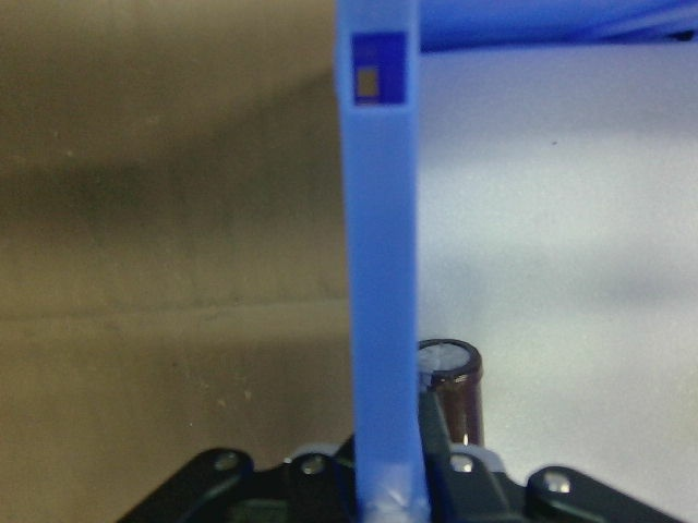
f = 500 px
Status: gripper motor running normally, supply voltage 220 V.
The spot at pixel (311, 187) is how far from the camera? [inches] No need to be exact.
Approx. 9 in
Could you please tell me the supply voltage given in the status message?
The supply voltage is 220 V.
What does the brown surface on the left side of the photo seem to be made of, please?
It seems to be made of cardboard.
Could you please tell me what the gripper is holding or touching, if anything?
A dark brown cylindrical object
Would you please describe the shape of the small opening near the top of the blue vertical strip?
Rectangular
